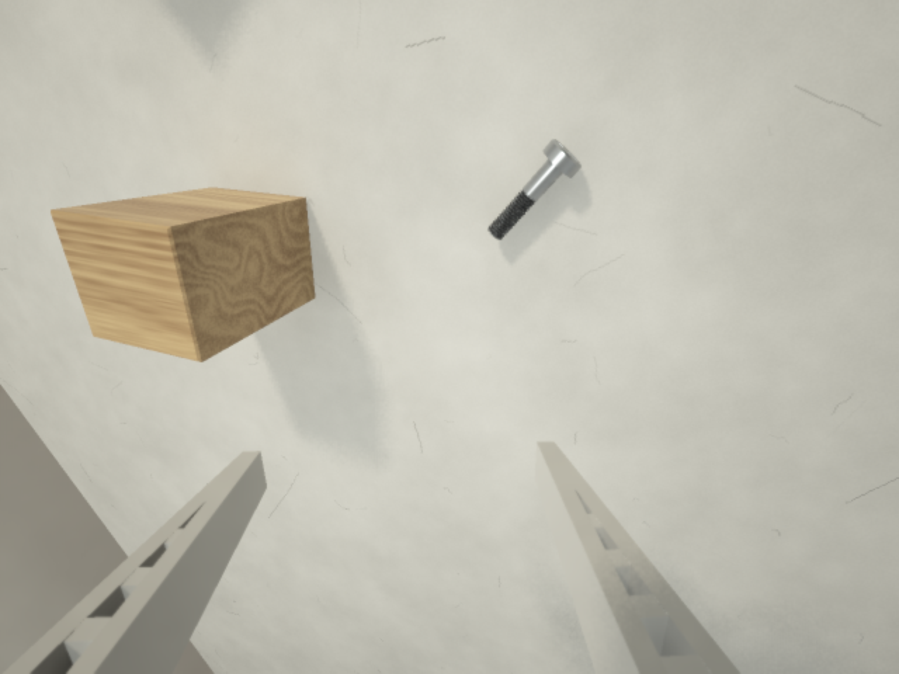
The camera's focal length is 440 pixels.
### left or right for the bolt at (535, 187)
Right!

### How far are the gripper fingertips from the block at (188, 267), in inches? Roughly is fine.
Roughly 4 in.

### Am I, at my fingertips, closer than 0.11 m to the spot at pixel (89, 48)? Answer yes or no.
no

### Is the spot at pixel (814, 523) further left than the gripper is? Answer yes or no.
no

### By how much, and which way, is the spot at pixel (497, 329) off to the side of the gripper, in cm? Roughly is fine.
About 4 cm to the right, I think.

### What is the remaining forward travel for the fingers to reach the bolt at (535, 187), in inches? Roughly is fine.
Approximately 3 in.

